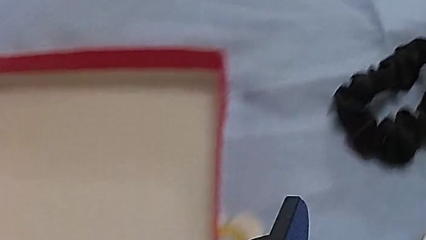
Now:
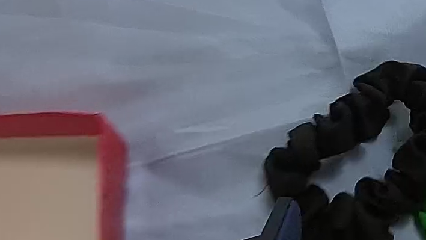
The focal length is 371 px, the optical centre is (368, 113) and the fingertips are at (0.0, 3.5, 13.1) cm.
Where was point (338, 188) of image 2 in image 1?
[383, 115]
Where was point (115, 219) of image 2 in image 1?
[221, 127]
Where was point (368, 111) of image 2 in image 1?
[406, 68]
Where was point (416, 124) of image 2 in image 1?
out of view
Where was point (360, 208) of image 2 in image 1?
[401, 123]
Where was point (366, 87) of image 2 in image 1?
[404, 53]
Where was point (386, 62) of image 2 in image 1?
[417, 38]
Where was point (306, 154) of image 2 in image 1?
[364, 88]
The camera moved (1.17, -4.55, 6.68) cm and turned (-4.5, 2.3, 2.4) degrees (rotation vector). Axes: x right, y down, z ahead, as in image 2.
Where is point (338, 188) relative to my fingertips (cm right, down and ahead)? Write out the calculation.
Match in image 1: (383, 115)
Lens distortion: small
With the camera's turn undone = (383, 115) rotated by (4.5, -2.3, -2.4) degrees = (368, 86)
Disparity in y = 86 - 188 = -102 px
Pixels from centre = 86 - 113 = -27 px
Depth = (focal length · move down - pixels from centre · move ahead) / disparity = (371 · (-4.55) - (-27) · 6.68) / (-102) = (-1688.05 - (-180.36)) / (-102) = -1507.69 / (-102) = 14.8 cm
Right of the camera = (x - centre x) · depth / focal length = (338 - 368) · 14.8 / 371 = -1.2 cm
Down from the camera = (y - centre y) · depth / focal length = (188 - 113) · 14.8 / 371 = 3.0 cm
Offset = (right, down, depth) - fingertips = (-1.2, 3.0, 14.8) - (0.0, 3.5, 13.1) = (-1.2, -0.5, 1.7) cm
Would closing now pinch that exact spot? no
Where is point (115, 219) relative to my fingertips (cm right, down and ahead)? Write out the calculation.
Match in image 1: (221, 127)
Lens distortion: too large to triangulate
Depth by eye ≈ 11.2 cm
Right of the camera ≈ -9.5 cm
Down from the camera ≈ 4.0 cm
Offset = (right, down, depth) - fingertips = (-9.5, 4.0, 11.2) - (0.0, 3.5, 13.1) = (-9.5, 0.5, -1.9) cm
Would closing now pinch that exact spot? no
